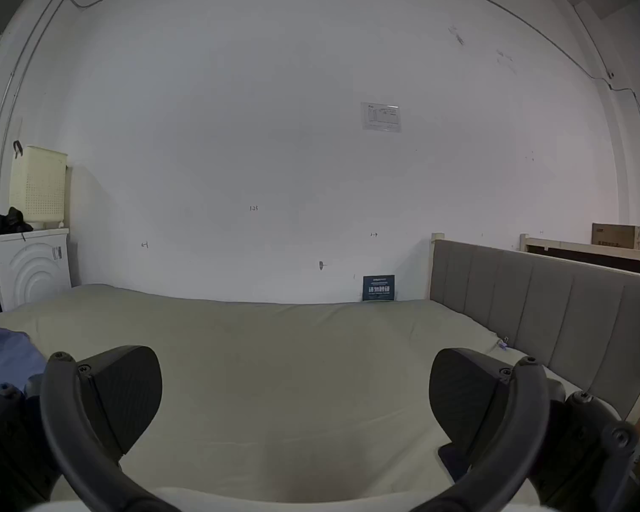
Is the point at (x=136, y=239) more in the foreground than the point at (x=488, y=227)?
Yes
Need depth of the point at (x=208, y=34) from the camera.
91.6 cm
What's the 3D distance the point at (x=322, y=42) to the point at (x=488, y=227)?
151.0 cm
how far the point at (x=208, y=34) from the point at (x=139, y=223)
122.4 cm
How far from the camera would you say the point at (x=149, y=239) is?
108.9 cm
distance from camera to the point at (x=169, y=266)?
112.2 cm
